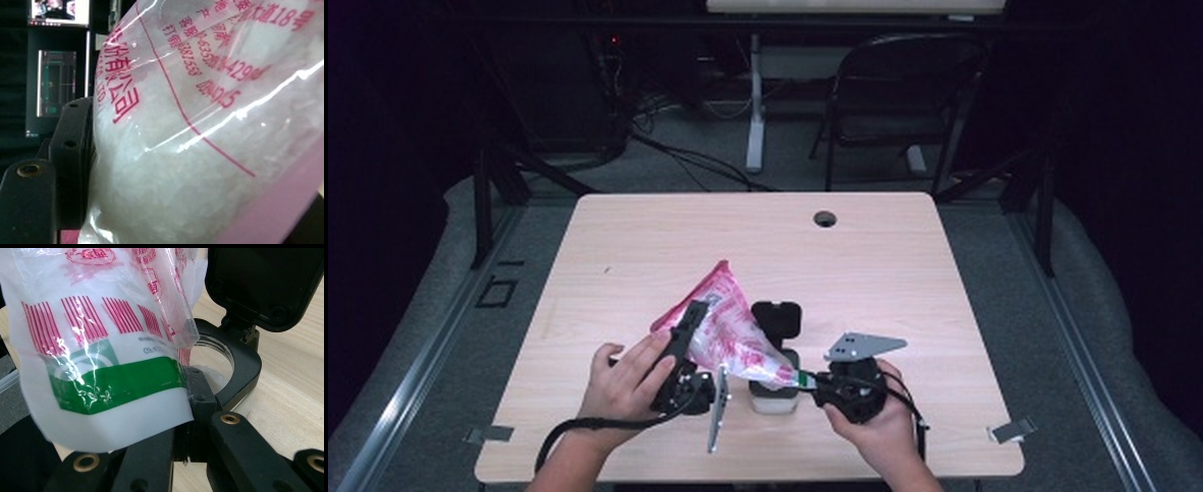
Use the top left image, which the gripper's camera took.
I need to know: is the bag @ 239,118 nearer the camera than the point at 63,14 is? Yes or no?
yes
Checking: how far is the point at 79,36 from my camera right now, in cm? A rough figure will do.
162 cm
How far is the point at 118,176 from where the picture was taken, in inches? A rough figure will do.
3 in
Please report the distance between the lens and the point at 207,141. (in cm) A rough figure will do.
7 cm
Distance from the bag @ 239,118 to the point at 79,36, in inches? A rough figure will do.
67 in
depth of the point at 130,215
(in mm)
75 mm
